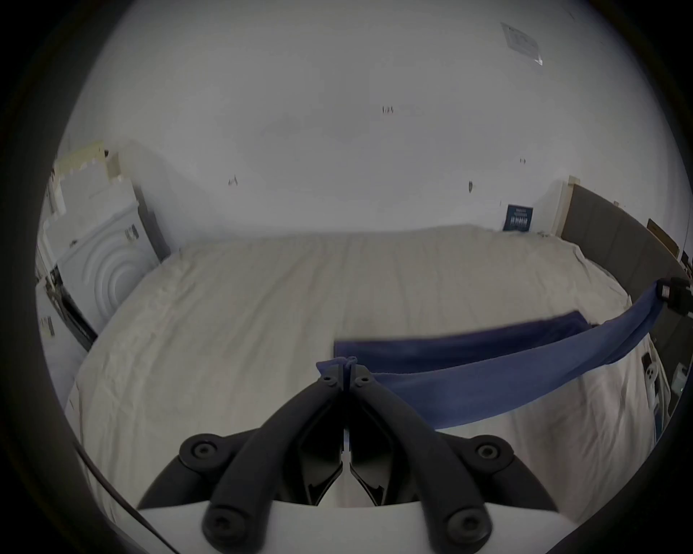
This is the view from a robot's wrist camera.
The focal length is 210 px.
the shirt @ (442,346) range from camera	32.2 cm.
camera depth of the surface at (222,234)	86.2 cm.
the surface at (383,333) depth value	36.6 cm.
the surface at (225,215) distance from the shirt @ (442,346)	96.2 cm.
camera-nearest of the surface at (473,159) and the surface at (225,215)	The surface at (473,159).
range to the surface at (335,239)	72.0 cm.
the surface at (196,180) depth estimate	70.2 cm.
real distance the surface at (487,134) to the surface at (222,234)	124.0 cm.
